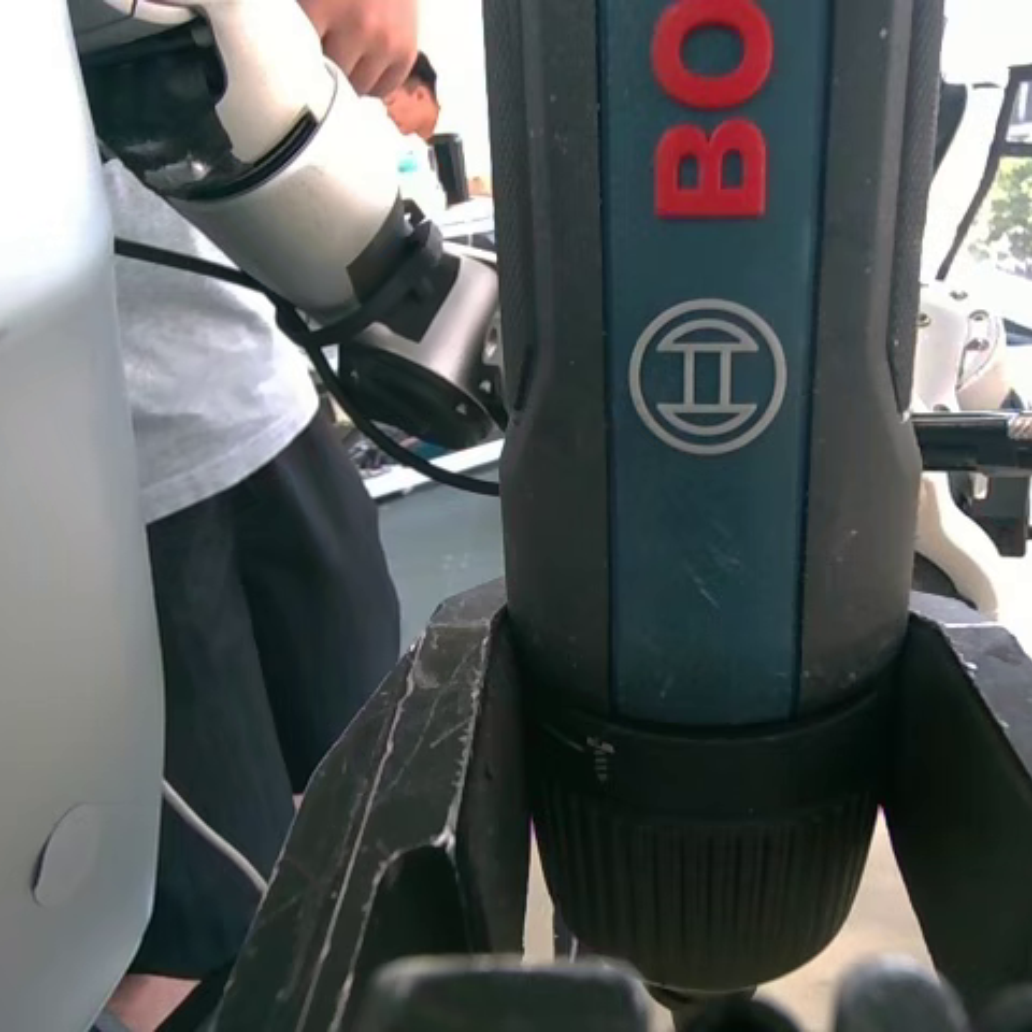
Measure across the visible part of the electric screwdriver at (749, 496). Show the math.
Actual size ≈ 3.5 cm
Edge pixels: (502, 496), (916, 496)
Size in the image = 916 - 502 = 414 px
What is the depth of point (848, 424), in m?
0.066
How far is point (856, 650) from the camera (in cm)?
7.3
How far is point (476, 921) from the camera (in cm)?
6.1
